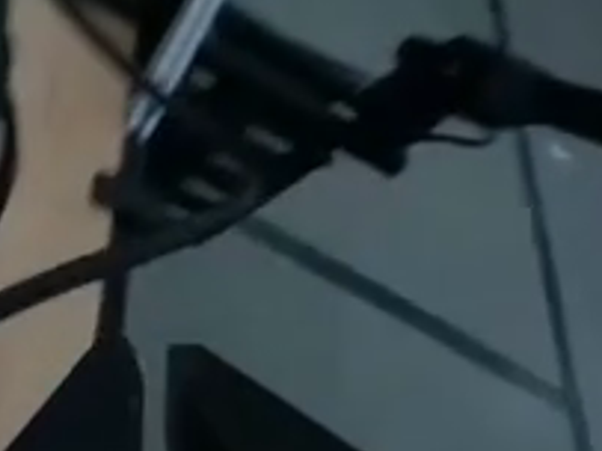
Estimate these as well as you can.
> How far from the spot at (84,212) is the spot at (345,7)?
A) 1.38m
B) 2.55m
B)
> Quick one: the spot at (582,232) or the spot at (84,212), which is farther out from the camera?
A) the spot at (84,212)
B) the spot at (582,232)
B)
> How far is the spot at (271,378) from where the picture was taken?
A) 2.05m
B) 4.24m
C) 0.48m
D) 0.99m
A)
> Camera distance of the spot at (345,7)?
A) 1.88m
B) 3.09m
B)
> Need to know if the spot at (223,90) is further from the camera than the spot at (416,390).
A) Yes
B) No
B)
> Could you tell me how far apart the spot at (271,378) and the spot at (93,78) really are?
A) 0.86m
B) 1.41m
B)
